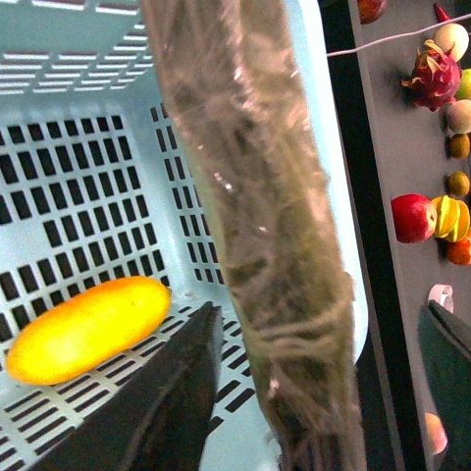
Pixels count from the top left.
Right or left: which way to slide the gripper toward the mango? left
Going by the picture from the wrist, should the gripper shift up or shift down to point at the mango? down
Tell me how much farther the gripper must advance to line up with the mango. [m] 0.138 meters
